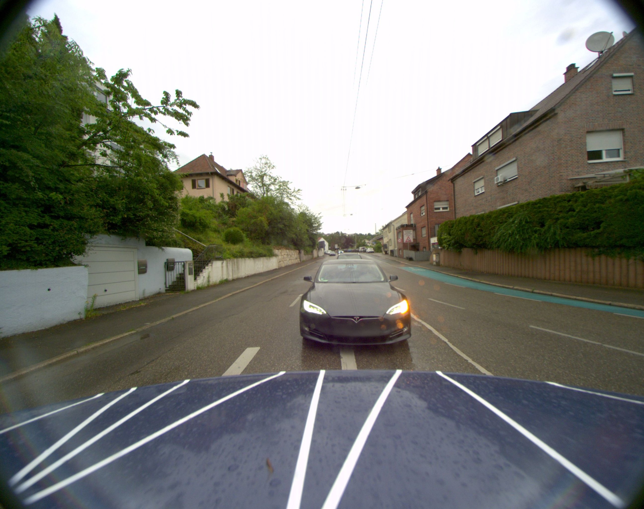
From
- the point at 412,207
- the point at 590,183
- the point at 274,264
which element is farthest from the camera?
the point at 412,207

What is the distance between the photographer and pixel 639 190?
316 inches

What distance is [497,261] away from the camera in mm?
13617

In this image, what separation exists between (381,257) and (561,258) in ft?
104

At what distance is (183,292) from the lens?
10.6 m

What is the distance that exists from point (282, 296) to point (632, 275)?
1353 centimetres

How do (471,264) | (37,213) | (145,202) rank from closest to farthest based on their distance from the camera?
(37,213), (145,202), (471,264)

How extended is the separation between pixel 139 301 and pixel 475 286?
15169 mm

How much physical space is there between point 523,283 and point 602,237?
3237 millimetres

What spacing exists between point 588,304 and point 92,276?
53.5 feet

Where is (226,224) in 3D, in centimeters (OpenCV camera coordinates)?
(-949, -317, 2223)

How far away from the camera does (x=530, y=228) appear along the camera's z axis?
36.2ft

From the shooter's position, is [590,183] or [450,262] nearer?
[590,183]

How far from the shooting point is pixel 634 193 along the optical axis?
26.7 feet

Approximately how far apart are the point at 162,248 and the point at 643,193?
19454 millimetres

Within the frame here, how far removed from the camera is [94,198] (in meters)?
7.03

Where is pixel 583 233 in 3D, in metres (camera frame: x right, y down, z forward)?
(11.34, -1.03, 9.85)

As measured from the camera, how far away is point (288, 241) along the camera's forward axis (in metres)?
34.7

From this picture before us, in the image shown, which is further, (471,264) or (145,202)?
(471,264)

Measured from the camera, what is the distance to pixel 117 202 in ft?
26.1

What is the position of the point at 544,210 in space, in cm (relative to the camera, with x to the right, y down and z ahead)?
(1034, -218, 1055)

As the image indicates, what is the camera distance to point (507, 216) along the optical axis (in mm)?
12059
